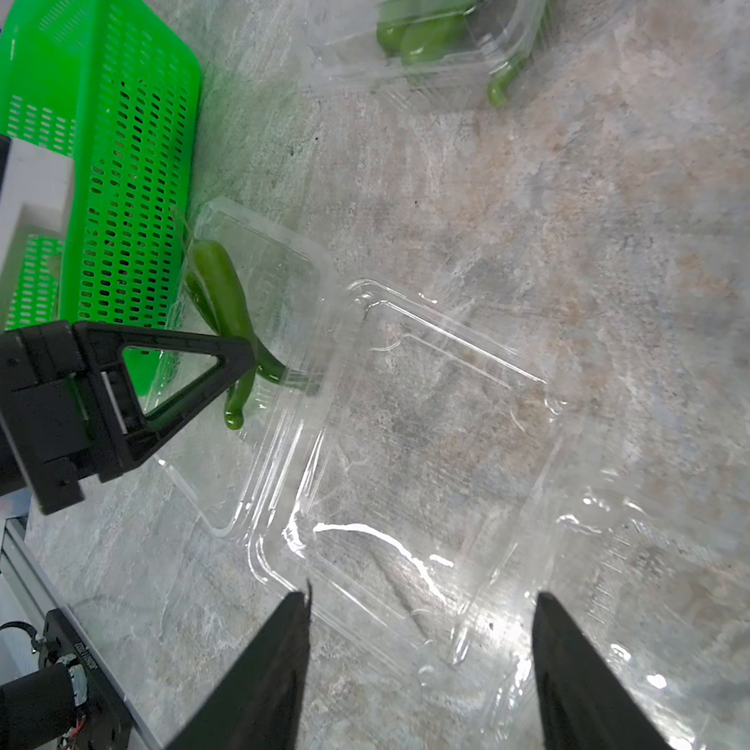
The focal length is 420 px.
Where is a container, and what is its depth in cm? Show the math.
Pixel: (376, 482)
Edge pixels: (284, 588), (427, 303)
Size in the image = √((427 - 284)² + (588 - 303)²) = 319 px
Actual size ≈ 20.9 cm
Depth = focal length · actual size / size in the image = 420 · 20.9 / 319 = 27.5 cm
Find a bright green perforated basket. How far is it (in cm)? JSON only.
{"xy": [93, 84], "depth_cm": 30.1}
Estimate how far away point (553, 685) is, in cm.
7.9
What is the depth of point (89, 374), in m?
0.176
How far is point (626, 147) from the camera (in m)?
0.196
